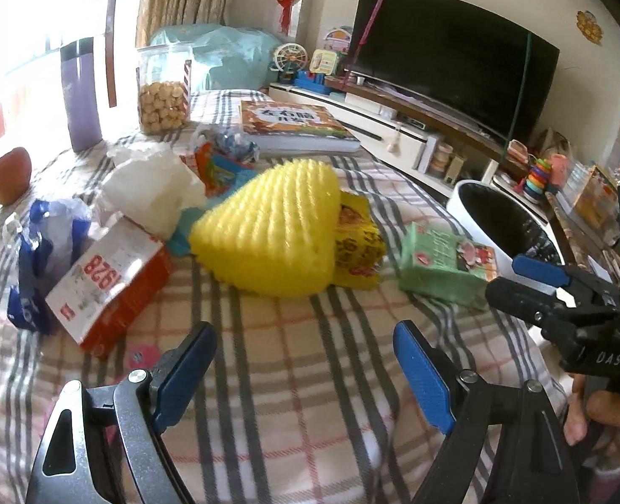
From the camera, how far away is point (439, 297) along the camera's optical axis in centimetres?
18.7

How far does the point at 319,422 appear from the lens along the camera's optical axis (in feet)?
0.384

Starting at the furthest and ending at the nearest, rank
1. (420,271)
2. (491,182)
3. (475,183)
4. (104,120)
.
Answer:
(491,182) > (104,120) > (475,183) > (420,271)

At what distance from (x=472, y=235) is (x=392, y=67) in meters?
1.486

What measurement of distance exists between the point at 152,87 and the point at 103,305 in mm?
346

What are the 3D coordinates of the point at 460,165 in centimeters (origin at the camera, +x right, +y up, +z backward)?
(81.3, 46.6, -118.3)

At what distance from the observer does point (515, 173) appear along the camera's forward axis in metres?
0.979

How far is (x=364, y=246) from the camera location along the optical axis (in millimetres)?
159

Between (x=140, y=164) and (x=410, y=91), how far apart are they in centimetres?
158.3

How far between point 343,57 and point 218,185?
169.5 centimetres

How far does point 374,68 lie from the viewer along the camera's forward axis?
1.276 metres

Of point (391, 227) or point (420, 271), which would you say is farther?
point (391, 227)

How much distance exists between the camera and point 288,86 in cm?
153.1

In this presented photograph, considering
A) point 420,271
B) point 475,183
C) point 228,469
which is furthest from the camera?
point 475,183

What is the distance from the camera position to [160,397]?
6.0 centimetres

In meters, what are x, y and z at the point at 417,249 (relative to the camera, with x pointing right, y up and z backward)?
(0.081, 0.002, -0.183)

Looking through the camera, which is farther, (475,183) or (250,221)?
(475,183)

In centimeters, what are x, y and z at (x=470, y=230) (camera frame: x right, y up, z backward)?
(17.2, 2.3, -24.1)

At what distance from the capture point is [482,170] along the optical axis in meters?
1.230

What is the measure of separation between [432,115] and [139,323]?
1.453 meters

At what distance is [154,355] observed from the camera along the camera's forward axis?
124 mm

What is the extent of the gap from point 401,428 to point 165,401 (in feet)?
0.407

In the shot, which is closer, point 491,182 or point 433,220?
point 433,220
